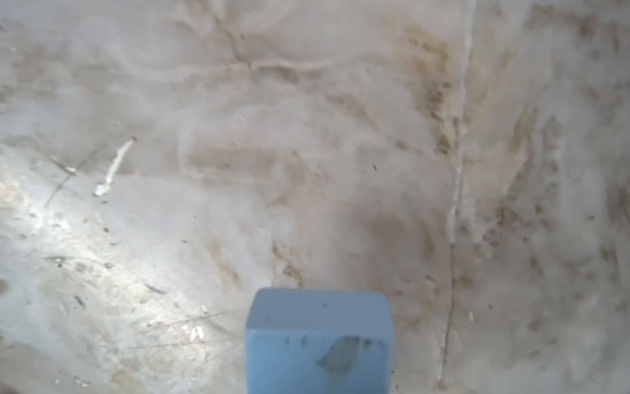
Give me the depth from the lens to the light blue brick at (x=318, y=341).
Around 72 mm

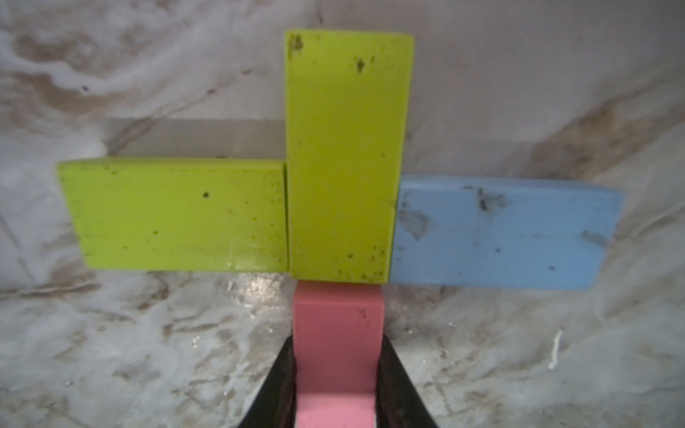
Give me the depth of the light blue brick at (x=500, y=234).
Around 66 mm

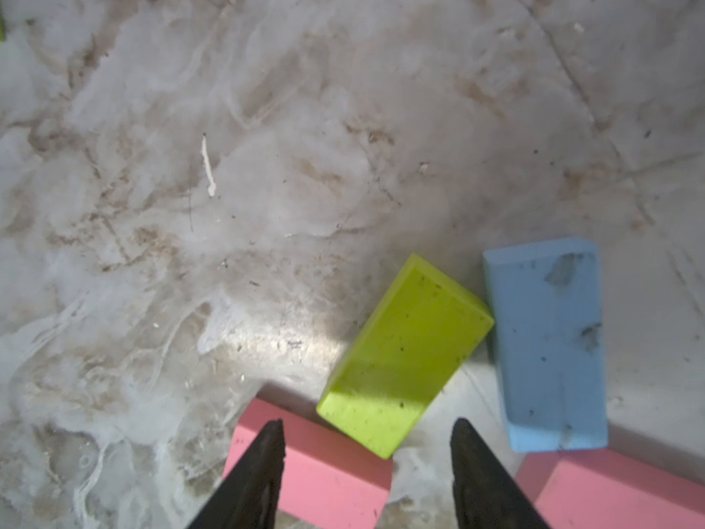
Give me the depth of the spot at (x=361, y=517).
Around 126 mm

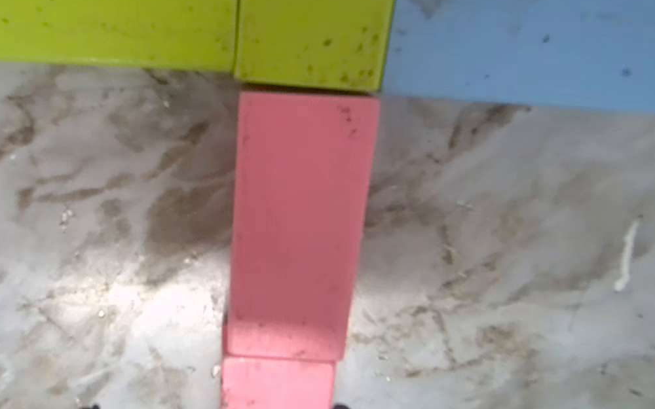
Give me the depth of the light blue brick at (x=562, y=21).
Around 96 mm

